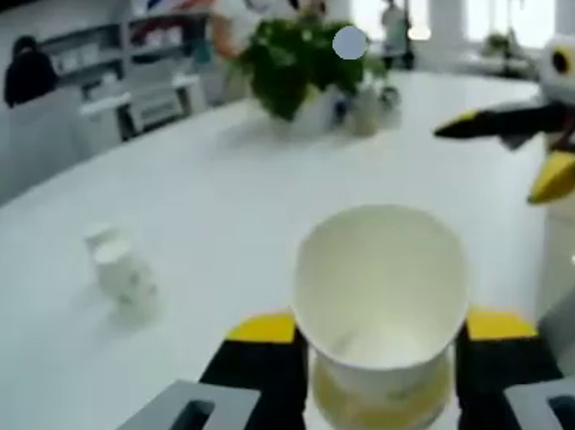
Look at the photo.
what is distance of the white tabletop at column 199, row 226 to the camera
492 mm
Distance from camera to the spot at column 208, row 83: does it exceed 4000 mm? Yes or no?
No
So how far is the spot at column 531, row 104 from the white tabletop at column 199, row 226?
468 mm
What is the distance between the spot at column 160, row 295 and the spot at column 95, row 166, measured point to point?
709 mm
